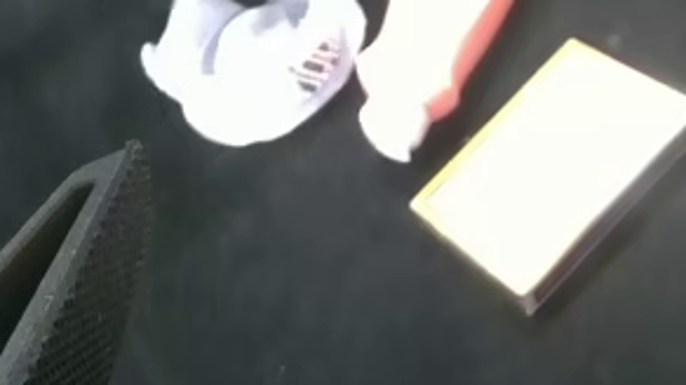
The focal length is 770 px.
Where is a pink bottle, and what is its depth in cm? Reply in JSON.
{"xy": [433, 19], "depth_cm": 32.7}
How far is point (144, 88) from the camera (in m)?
0.42
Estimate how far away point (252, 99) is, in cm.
34.9
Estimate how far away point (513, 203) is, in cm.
28.3
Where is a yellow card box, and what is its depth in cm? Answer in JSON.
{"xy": [560, 158], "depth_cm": 28.4}
